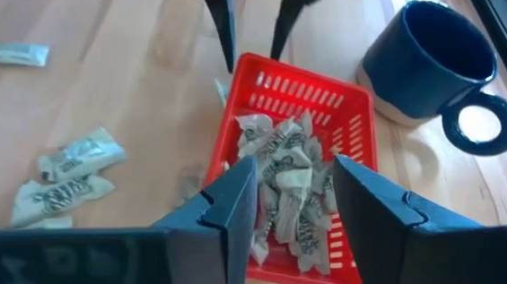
the red basket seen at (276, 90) forward separation from fingertips along the approach axis	6 inches.
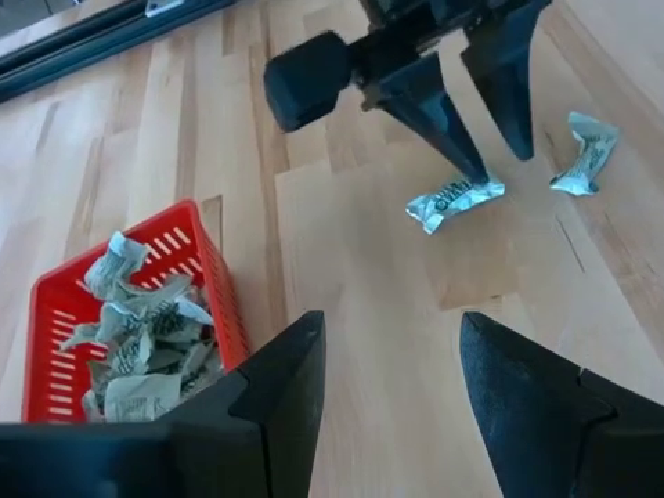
the red latticed basket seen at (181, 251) forward separation from fingertips along the approach axis	7 inches.
